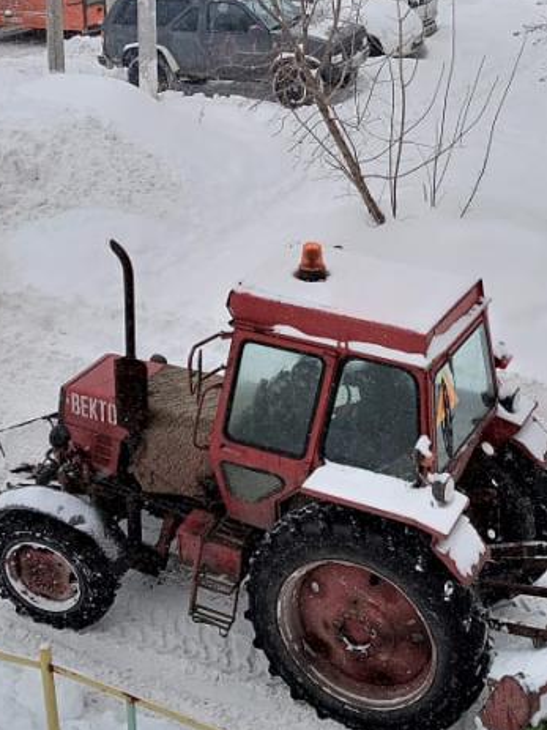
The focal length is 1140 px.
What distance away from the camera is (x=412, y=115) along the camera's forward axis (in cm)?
1403

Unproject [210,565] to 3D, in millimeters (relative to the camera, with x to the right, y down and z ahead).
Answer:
(-310, 1006, 5934)

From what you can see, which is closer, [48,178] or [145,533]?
[145,533]

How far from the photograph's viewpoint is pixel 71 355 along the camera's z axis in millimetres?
9256

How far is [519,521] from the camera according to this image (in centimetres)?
606

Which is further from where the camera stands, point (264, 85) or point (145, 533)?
point (264, 85)

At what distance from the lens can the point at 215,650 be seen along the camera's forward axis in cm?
603

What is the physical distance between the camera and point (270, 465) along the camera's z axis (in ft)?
18.1

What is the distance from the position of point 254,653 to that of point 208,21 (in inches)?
479

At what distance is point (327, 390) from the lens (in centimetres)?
526

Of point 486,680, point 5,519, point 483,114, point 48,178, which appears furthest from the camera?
point 483,114

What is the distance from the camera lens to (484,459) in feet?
20.4

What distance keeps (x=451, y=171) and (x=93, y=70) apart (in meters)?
7.74

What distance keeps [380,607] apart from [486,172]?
24.4 feet

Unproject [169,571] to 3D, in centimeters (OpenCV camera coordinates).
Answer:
(-57, 114, 657)

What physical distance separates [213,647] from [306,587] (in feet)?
2.84

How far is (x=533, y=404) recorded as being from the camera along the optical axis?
635 cm

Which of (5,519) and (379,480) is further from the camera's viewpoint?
(5,519)

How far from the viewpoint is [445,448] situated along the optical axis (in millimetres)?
5295

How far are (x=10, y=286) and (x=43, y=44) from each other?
39.2 ft

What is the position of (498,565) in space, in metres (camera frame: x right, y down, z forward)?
(1.17, 1.04, 5.93)

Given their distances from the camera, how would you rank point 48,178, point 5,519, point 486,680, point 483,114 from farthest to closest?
point 483,114
point 48,178
point 5,519
point 486,680

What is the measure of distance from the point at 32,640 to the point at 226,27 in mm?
11832
